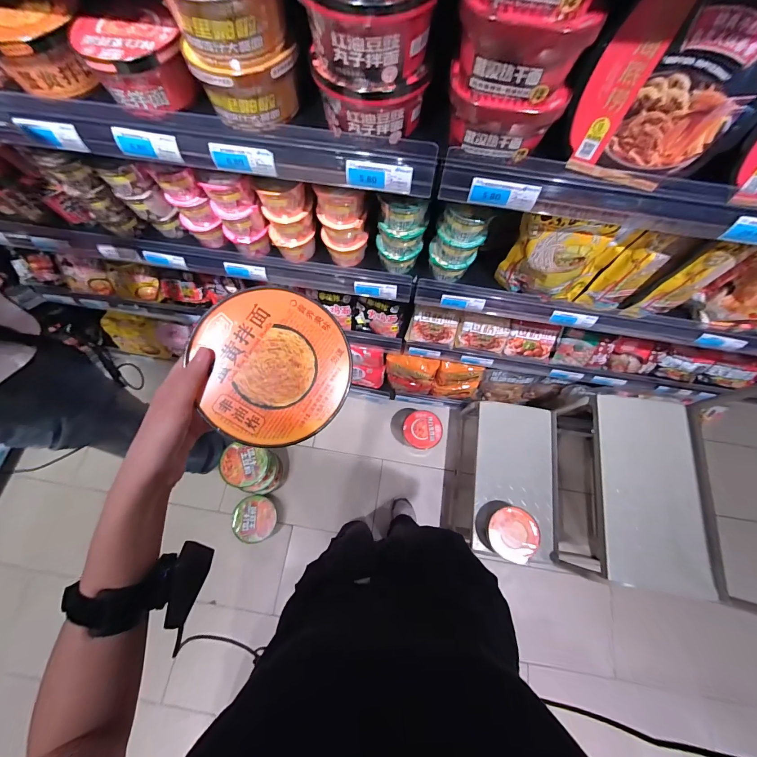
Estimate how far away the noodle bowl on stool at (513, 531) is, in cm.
102.0
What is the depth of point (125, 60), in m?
0.439
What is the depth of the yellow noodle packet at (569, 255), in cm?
64.6
